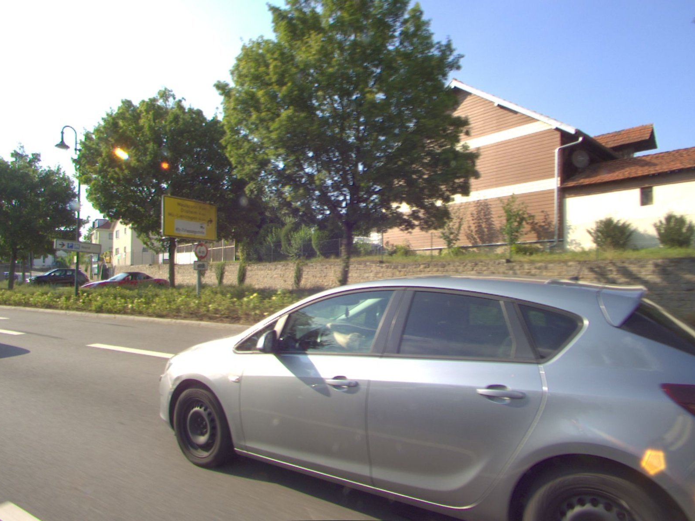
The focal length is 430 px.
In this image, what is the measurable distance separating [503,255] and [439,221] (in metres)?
8.67

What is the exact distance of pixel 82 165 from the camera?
53.7 feet

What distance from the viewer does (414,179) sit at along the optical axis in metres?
10.3

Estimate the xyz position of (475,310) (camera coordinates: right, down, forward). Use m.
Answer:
(0.70, 0.26, 2.33)

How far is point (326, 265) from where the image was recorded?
23.9 meters

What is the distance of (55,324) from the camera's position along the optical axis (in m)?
12.1

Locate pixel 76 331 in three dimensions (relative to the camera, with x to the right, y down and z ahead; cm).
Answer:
(-694, 174, 1073)

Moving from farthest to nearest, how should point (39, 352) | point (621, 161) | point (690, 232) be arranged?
point (621, 161) → point (690, 232) → point (39, 352)

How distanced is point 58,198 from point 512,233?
23.1 m

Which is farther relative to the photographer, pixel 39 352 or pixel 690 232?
pixel 690 232

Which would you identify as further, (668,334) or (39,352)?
(39,352)

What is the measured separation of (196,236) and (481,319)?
14821mm

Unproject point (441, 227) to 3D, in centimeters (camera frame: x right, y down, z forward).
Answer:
(241, -80, 1095)

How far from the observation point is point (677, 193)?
51.0 ft

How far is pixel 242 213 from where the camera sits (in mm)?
17289

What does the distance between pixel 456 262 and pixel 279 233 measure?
16.0m

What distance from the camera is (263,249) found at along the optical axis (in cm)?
3033

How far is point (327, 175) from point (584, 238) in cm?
1226

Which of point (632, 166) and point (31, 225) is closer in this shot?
point (632, 166)

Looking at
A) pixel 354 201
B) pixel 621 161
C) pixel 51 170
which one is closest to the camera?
pixel 354 201

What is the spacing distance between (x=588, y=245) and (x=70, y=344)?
59.3 ft

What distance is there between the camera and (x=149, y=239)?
18.1 m

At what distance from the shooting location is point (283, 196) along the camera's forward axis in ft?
42.7
